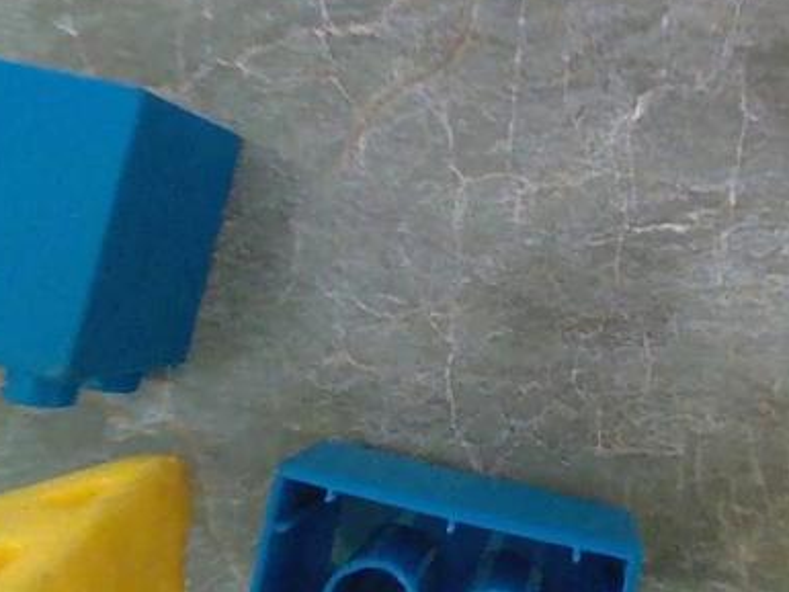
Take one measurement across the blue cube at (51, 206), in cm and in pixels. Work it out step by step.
True span ≈ 4.3 cm
Endpoints: (2, 393), (86, 76)
Span in pixels = sqrt((86 - 2)^2 + (393 - 76)^2) = 328 px
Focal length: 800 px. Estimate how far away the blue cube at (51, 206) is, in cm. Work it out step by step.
Distance = focal length * true span / span in pixels = 800 * 4.3 / 328 = 10.5 cm
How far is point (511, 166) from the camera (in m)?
0.129
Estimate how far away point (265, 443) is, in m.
0.127
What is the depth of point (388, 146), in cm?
13.1
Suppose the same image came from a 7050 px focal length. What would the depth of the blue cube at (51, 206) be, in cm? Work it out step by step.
Distance = focal length * true span / span in pixels = 7050 * 4.3 / 328 = 92.4 cm
